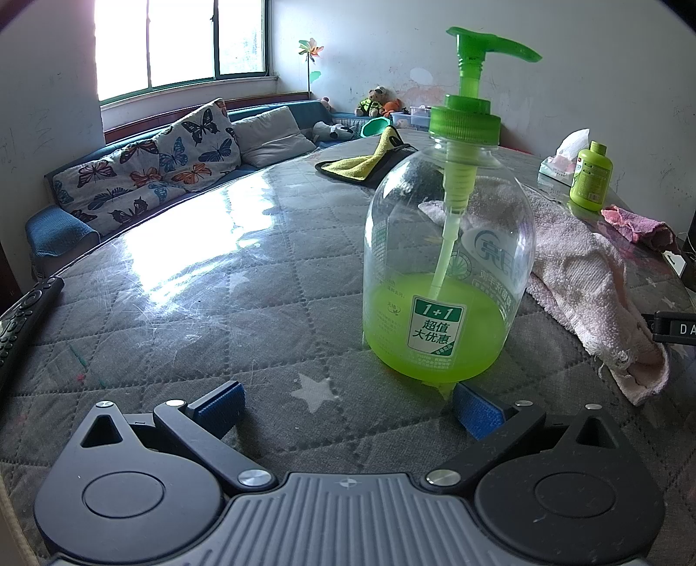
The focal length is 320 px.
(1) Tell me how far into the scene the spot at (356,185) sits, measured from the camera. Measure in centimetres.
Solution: 42.5 centimetres
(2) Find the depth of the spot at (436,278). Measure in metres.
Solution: 0.127 metres
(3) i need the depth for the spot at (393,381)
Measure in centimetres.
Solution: 16.7 centimetres
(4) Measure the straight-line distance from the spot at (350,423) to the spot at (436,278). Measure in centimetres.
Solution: 7.7 centimetres
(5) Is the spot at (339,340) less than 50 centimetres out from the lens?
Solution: Yep
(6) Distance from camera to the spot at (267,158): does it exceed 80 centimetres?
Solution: Yep
